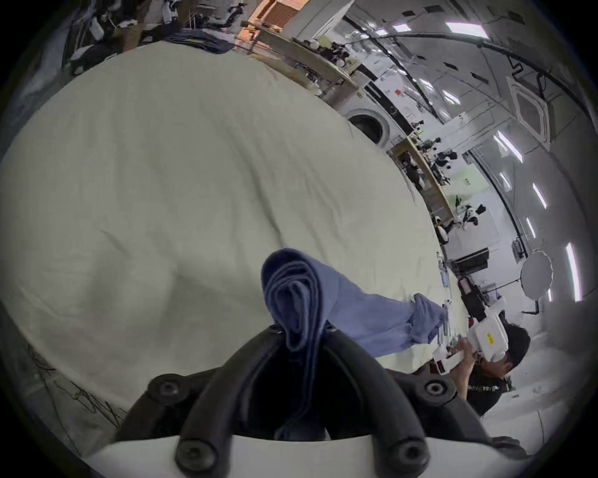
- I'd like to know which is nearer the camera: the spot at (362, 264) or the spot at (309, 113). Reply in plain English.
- It's the spot at (362, 264).
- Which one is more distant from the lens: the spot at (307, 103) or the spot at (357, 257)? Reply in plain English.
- The spot at (307, 103) sits farther back.
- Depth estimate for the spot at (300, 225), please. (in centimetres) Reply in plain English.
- Its depth is about 29 cm.
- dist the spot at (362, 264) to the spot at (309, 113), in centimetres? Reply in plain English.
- Somewhere around 54 cm.
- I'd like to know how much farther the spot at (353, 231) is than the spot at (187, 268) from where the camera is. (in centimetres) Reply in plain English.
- The spot at (353, 231) is 21 cm farther back.
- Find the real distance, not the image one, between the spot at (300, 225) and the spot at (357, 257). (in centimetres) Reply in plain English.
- I get 14 cm.
